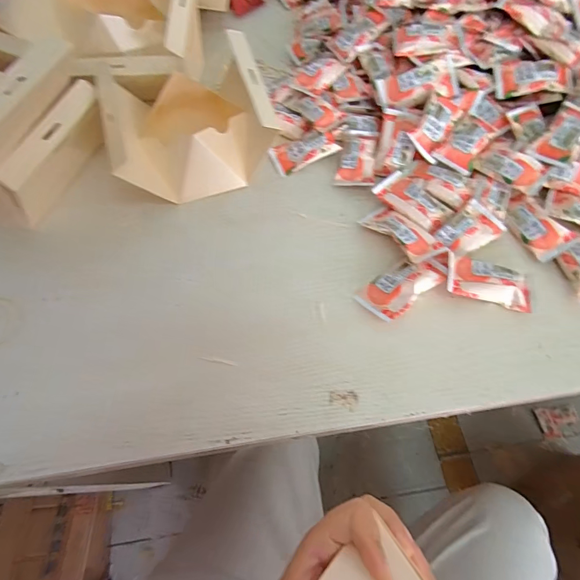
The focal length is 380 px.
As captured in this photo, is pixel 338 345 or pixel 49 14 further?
pixel 49 14

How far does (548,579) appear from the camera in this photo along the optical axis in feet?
1.349

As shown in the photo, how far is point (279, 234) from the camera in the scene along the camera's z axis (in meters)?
0.356

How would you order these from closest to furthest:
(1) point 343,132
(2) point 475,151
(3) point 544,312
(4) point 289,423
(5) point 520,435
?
(4) point 289,423 < (3) point 544,312 < (2) point 475,151 < (1) point 343,132 < (5) point 520,435

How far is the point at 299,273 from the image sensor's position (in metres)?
0.337

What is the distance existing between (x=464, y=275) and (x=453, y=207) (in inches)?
2.94

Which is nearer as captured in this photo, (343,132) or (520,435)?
(343,132)

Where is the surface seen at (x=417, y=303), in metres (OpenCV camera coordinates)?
(0.108, 0.012, 0.320)

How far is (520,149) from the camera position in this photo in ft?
1.204

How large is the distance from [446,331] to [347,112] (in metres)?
0.263

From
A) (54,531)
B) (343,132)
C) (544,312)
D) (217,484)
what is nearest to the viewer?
(544,312)

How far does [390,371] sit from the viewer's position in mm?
295

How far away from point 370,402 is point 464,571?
29.3 cm

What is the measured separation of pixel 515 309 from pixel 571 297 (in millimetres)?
50

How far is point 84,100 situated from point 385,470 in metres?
0.898

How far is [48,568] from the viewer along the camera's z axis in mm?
619

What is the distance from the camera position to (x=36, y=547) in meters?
0.636

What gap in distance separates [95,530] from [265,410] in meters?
0.726

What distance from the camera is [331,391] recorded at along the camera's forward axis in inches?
11.38

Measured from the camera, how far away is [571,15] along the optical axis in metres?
0.400

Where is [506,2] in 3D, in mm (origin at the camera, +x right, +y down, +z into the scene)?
(218, -290, 383)

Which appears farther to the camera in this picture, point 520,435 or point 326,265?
point 520,435

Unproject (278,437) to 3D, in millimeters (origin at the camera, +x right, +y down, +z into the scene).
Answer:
(-8, 107, 276)
